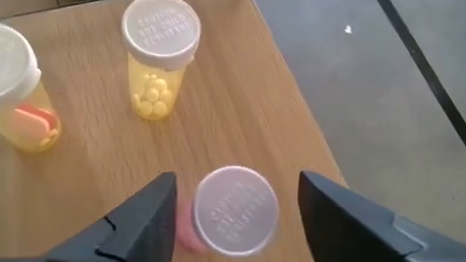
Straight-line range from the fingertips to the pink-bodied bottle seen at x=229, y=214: 1.2 cm.
